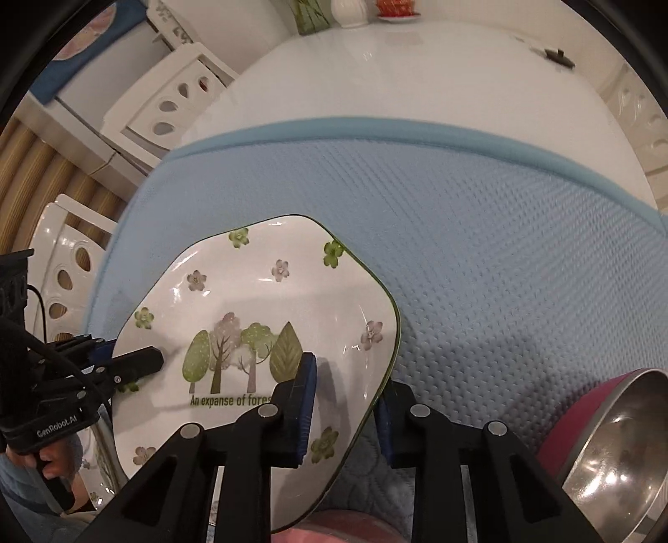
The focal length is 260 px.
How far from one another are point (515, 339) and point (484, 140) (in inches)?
6.25

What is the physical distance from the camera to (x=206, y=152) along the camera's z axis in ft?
0.87

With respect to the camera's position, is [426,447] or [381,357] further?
[381,357]

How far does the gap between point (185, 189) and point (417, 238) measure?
0.27 meters

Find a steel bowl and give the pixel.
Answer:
(618, 439)

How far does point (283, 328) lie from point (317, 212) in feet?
0.29

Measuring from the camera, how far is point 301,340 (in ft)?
0.48

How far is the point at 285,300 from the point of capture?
0.16 m

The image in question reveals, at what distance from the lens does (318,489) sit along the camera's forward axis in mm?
85

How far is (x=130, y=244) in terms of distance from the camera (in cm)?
26.9

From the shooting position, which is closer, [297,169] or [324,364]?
[324,364]

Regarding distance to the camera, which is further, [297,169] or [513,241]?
[297,169]

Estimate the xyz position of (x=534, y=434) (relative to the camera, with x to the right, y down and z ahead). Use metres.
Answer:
(0.114, 0.079, 0.099)

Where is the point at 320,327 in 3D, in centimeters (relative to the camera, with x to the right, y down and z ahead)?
(-0.9, 1.7, 14.4)

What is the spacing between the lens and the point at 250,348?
0.15m

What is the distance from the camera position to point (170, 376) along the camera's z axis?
0.15 meters

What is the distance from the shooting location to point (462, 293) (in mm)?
137

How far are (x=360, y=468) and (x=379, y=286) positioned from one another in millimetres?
105
